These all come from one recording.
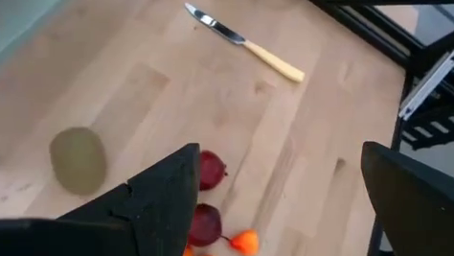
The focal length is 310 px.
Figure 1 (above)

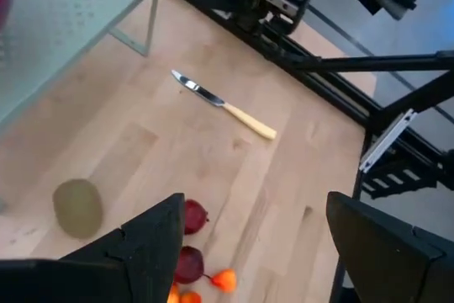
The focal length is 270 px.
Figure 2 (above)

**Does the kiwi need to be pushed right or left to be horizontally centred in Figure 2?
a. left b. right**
b.

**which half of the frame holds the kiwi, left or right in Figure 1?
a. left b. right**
a.

